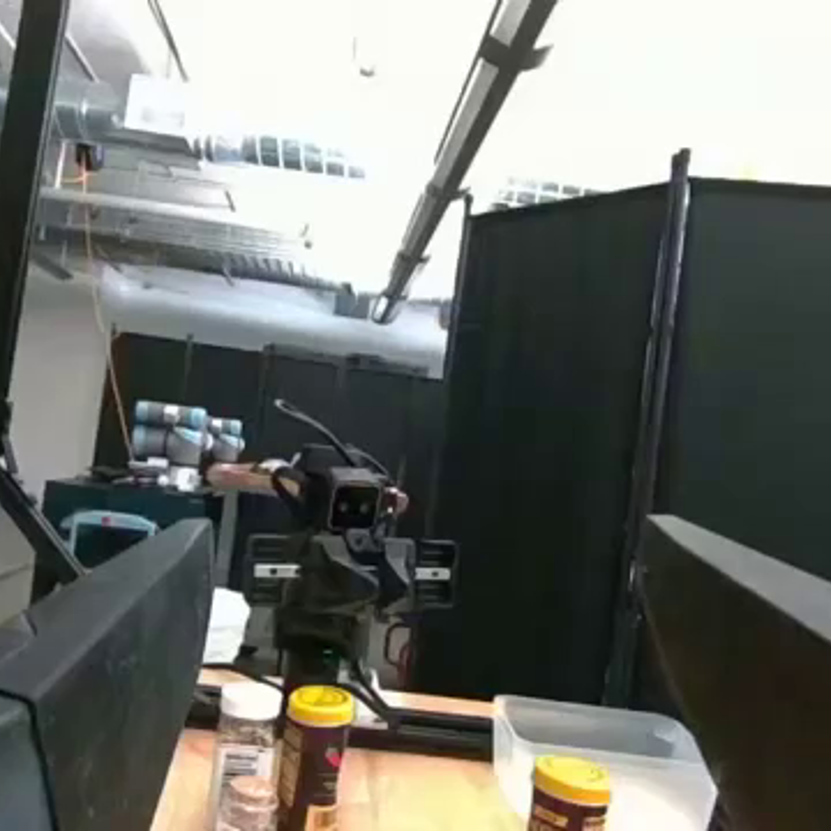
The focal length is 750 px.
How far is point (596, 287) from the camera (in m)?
1.533
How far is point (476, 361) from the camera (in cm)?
175.2
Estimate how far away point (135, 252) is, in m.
4.936
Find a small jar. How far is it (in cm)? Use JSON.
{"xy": [250, 700], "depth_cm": 53.3}
